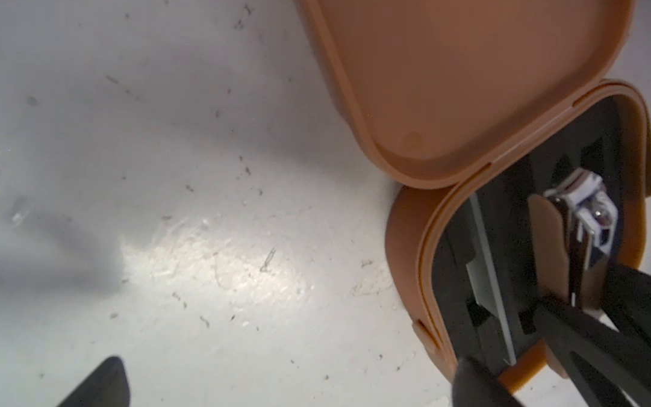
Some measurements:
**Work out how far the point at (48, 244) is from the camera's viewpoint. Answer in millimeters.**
100

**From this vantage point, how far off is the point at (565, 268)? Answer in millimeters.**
137

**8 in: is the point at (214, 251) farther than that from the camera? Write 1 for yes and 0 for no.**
0

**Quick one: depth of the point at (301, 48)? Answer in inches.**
4.3

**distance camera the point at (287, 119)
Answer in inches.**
4.5

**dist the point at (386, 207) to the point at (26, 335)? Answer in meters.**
0.112

